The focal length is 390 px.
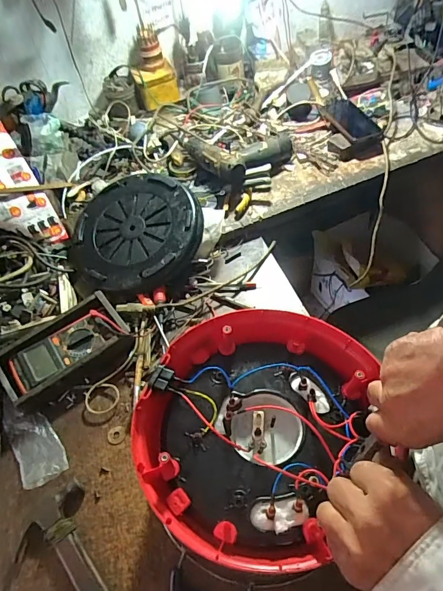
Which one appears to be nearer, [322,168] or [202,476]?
[202,476]

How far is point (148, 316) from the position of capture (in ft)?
2.264

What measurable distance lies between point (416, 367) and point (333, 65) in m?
0.974

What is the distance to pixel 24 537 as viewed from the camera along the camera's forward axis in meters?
0.483

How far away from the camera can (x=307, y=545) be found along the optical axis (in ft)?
1.127

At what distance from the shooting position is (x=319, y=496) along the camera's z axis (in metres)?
0.354

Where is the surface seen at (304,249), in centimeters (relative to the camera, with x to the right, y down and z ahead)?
(32.2, -16.6, 150.2)

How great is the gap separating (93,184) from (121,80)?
327 mm

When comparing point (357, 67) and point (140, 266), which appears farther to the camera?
point (357, 67)

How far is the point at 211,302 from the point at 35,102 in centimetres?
58.9

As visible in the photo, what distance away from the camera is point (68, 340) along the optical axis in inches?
25.59

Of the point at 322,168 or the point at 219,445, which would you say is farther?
the point at 322,168

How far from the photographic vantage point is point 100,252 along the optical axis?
751mm

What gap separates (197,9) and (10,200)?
0.708m

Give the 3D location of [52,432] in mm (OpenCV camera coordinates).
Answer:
(-256, 212, 593)

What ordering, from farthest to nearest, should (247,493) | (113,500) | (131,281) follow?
(131,281)
(113,500)
(247,493)

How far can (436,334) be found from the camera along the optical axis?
28.8 centimetres

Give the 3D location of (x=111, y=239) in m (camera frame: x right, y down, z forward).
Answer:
(-0.201, -0.097, 0.758)

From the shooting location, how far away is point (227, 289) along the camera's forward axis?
725 mm

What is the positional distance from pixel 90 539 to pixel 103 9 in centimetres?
107.4

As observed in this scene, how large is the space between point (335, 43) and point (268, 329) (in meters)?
0.958

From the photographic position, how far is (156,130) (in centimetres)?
97.3

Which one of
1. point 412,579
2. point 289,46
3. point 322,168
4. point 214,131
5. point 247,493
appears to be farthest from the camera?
point 289,46
